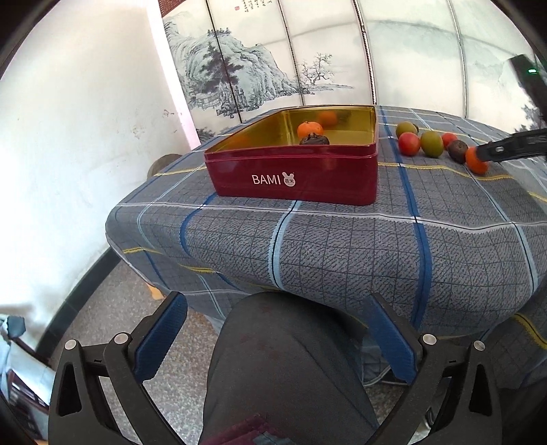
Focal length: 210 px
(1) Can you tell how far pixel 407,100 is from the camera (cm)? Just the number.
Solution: 70.3
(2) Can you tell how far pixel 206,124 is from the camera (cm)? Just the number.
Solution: 151.6
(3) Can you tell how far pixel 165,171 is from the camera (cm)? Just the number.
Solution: 38.8
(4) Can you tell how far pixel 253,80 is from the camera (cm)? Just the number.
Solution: 113.6
